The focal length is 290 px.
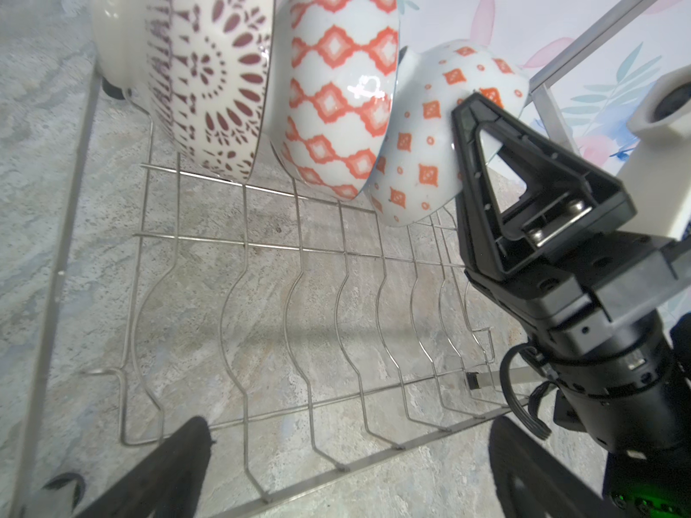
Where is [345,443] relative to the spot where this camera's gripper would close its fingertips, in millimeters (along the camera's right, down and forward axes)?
(-1, 72, 114)

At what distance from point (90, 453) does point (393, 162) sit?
0.204 m

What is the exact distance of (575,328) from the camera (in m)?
0.111

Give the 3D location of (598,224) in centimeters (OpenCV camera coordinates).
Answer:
(11.4, -1.4, 12.9)

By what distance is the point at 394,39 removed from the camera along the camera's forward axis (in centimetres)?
11.3

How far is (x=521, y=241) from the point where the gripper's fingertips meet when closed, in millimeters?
110

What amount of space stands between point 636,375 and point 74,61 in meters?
0.375

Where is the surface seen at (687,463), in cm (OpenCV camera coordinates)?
(17.9, 10.0, 14.6)

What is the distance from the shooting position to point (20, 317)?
0.144 metres

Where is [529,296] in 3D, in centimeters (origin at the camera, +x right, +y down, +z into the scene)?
(7.7, 1.5, 11.9)

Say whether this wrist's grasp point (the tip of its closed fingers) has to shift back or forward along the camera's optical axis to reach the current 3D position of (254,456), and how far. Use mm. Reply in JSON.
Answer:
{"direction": "forward", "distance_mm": 82}

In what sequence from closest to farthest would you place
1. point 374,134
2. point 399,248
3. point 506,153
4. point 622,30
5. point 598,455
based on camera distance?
point 374,134, point 506,153, point 399,248, point 622,30, point 598,455

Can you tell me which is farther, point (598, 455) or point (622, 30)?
point (598, 455)

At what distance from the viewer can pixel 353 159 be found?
0.129 metres

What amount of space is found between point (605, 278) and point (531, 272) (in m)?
0.025

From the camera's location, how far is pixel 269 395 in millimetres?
192

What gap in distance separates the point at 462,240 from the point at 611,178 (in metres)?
0.068

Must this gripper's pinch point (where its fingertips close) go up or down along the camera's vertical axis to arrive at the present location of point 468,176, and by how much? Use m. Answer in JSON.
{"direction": "up", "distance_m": 0.090}

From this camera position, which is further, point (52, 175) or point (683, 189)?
point (52, 175)

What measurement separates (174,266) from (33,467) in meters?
0.106

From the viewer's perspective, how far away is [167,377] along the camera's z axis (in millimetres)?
167

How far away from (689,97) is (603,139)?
0.456 metres

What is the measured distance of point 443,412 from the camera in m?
0.265

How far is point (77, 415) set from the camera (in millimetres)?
142

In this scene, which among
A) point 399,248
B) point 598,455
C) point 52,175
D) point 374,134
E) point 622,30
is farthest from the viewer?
point 598,455

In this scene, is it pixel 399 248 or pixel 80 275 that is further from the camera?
pixel 399 248

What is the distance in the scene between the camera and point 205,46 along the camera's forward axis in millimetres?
102
